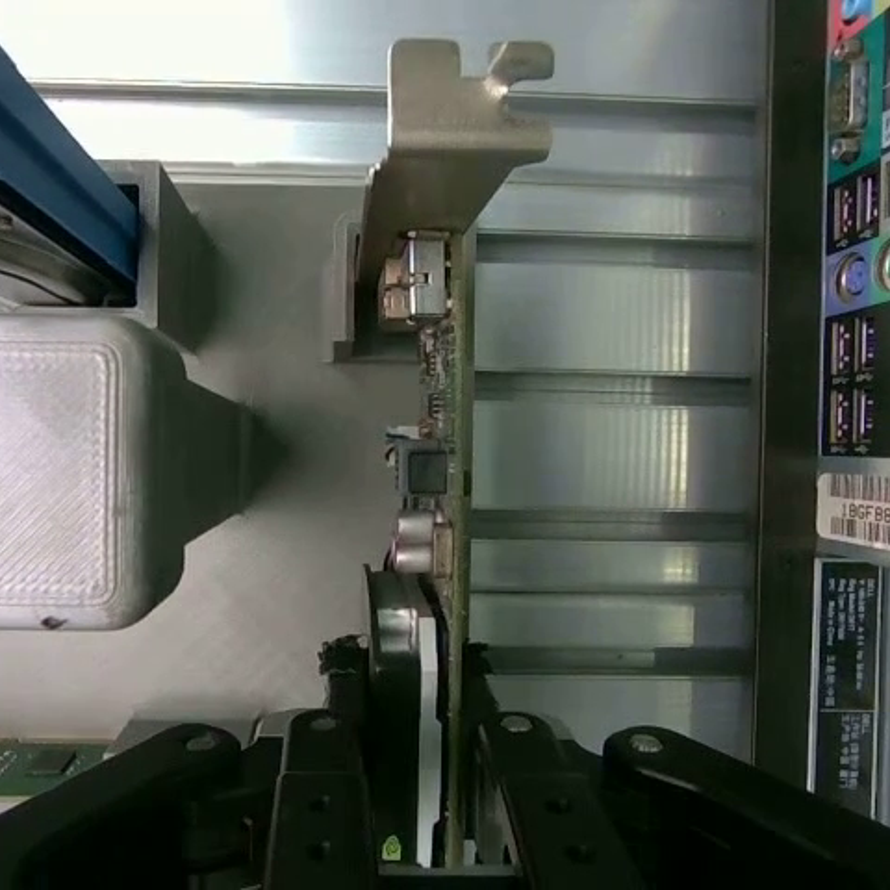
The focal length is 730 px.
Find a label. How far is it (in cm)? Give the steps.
Position in the image: (868, 510)
Edges: (871, 547), (876, 476)
Apparent size = sqrt((876 - 871)**2 + (547 - 476)**2) = 71 px
True size ~ 1.7 cm
Depth = focal length * true size / apparent size = 730 * 1.7 / 71 = 17.5 cm
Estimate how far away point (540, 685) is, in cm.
21.3
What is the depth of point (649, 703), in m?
0.213
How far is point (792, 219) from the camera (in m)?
0.194
